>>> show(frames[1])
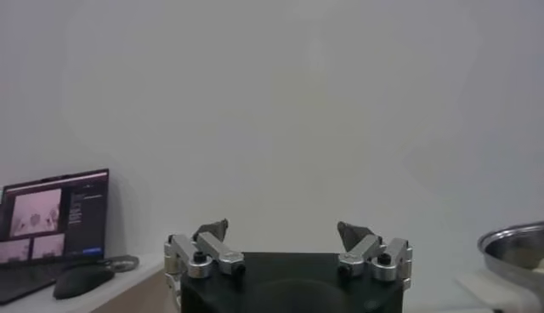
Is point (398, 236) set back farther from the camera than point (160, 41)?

no

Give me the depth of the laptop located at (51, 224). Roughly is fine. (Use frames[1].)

about 754 millimeters

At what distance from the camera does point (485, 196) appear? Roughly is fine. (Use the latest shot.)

about 627 millimeters

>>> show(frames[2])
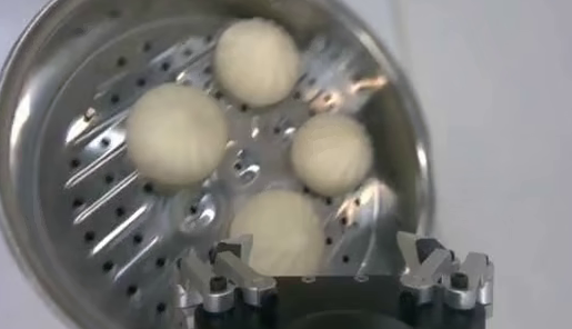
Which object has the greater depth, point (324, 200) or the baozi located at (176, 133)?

point (324, 200)

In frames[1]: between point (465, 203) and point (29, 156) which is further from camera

point (29, 156)

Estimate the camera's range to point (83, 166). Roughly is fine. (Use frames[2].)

about 267 millimeters

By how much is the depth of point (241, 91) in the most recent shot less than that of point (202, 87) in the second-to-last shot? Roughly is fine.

452 millimeters

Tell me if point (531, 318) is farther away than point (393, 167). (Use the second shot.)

yes

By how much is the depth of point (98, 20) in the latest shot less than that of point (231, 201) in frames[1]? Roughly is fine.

452 millimeters

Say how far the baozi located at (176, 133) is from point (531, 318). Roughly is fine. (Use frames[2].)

about 438 millimeters

